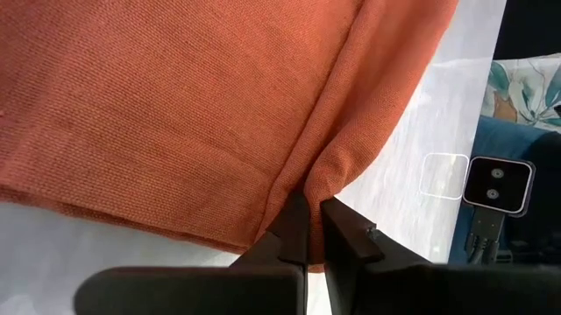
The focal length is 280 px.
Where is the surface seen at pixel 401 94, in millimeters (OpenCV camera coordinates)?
(49, -27, 117)

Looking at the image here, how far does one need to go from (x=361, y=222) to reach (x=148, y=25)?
7.5 cm

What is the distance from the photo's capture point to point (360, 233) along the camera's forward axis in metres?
0.072

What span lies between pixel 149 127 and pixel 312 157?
6.0 cm

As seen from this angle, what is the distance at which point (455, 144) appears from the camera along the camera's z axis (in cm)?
22.4

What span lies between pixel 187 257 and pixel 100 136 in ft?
0.143

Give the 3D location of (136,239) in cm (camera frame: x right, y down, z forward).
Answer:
(-4.0, 2.2, 7.7)

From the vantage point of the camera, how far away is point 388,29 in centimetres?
13.0

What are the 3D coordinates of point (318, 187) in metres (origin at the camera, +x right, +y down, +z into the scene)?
(0.013, 0.010, 0.102)

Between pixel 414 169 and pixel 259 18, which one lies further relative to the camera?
pixel 414 169

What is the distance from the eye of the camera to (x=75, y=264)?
0.224 ft

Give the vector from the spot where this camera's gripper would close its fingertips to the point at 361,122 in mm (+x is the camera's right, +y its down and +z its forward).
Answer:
(21, -34, 2)

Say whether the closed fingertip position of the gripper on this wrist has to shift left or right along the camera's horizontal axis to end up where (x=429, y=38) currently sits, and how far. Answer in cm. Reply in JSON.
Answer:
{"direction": "right", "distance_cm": 5.5}

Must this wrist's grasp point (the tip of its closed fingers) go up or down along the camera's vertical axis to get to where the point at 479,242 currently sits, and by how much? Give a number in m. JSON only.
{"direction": "down", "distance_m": 0.056}

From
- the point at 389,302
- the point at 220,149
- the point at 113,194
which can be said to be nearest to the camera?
the point at 389,302

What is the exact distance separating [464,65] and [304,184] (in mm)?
180

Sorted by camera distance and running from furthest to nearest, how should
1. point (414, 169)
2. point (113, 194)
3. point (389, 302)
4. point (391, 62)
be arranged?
point (414, 169) → point (391, 62) → point (113, 194) → point (389, 302)

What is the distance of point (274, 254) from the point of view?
0.061m

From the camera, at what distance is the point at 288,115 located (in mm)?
106

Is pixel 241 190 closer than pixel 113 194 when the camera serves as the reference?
No

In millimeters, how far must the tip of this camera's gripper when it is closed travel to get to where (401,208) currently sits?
96

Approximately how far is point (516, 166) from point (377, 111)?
0.206m

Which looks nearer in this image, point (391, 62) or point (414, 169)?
point (391, 62)

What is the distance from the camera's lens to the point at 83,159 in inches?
2.53

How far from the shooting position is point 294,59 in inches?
4.07

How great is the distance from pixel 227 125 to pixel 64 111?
4.2 cm

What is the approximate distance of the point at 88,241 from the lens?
0.069 metres
